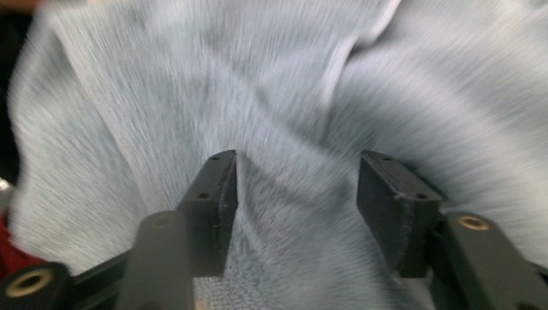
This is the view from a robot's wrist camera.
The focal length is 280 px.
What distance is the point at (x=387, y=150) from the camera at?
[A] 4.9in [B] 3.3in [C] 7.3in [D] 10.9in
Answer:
[A] 4.9in
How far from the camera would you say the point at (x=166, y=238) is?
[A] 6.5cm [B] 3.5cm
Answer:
[A] 6.5cm
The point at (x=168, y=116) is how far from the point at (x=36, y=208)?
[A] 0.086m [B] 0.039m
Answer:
[A] 0.086m
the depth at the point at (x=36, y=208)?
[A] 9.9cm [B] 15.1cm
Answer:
[B] 15.1cm
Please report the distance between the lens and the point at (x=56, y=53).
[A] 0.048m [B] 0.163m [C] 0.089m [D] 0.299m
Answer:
[B] 0.163m
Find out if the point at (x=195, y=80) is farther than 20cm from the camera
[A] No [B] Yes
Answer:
[A] No
